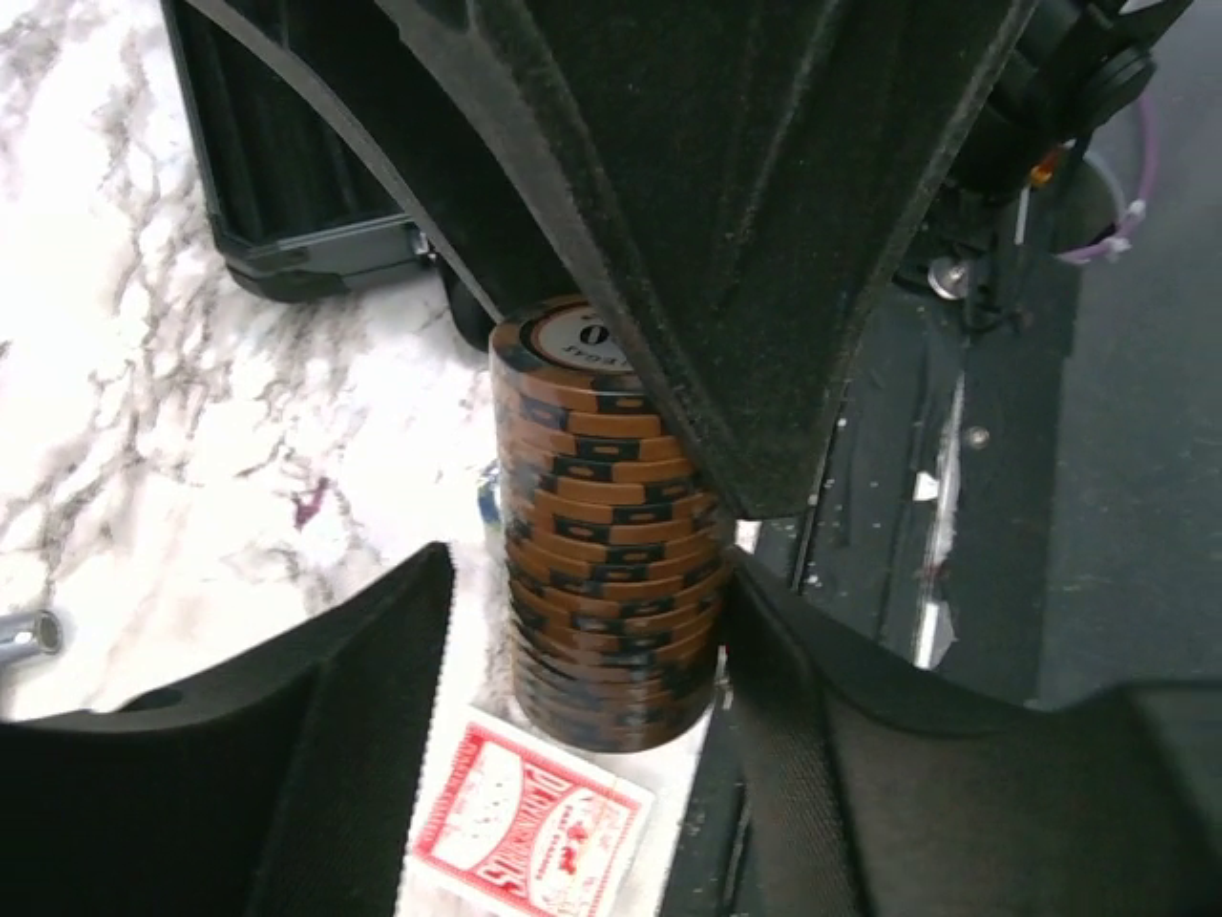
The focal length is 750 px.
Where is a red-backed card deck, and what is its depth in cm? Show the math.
Position in the image: (531, 831)
Edges: (441, 791), (623, 873)
Span in pixels = √((623 − 441)² + (873 − 791)²) = 200 px
Real span ≈ 8.0 cm
Distance from the camera = focal length × real span ÷ span in pixels = 750 × 8.0 ÷ 200 = 30.0 cm
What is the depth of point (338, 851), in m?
0.09
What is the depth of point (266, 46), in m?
0.11
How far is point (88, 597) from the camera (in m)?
0.33
